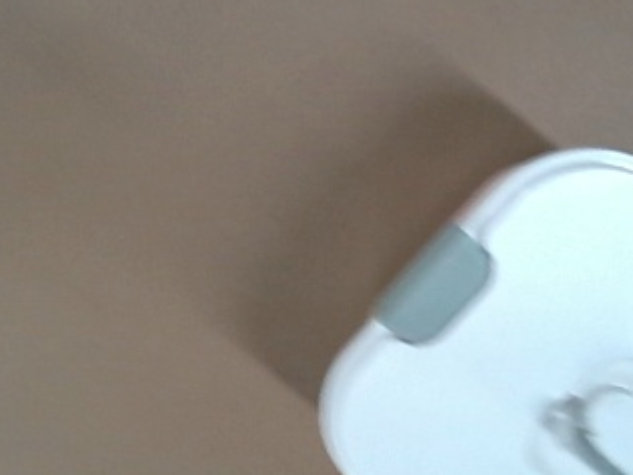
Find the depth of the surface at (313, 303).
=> 57.5cm
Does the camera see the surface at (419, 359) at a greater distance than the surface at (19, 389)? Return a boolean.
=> false
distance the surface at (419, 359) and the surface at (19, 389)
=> 35.3cm
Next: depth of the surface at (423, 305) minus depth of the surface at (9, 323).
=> -19.0cm
